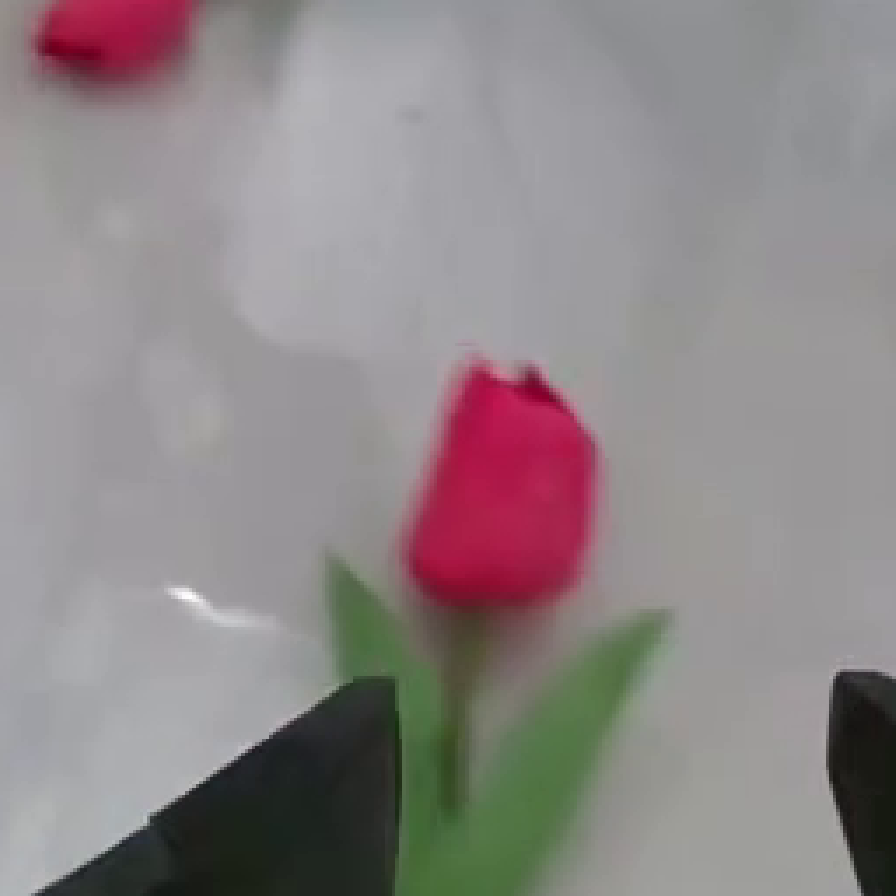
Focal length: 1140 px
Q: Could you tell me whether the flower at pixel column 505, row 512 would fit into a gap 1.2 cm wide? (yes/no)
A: No
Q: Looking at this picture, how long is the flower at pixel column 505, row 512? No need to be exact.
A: The object referred to as the flower at pixel column 505, row 512 is roughly 4 cm long.
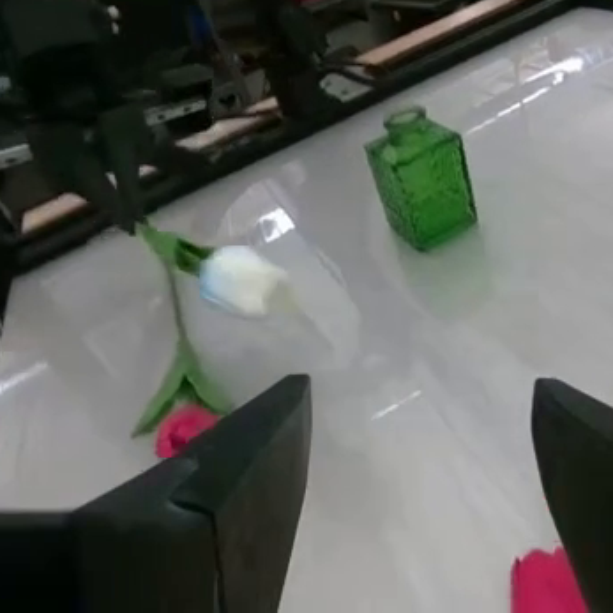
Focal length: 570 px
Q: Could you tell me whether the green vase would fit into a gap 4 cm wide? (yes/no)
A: No
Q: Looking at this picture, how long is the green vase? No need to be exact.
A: The object referred to as the green vase is roughly 9 cm long.
